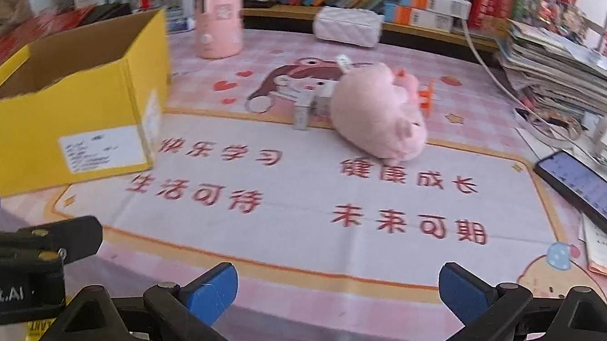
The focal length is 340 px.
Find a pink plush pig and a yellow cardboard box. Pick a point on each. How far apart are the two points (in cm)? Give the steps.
Pink plush pig: pixel (375, 105), depth: about 30.4 cm
Yellow cardboard box: pixel (75, 105), depth: about 22.0 cm
Difference across the image: about 26.0 cm
Depth difference = 30.4 - 22.0 = 8.4 cm
Straight-line distance = sqrt(difference across the image^2 + depth difference^2) = sqrt(26.0^2 + 8.4^2) = 27.3 cm
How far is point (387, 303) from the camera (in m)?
0.218
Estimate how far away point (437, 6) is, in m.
0.595
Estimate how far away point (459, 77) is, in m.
0.542
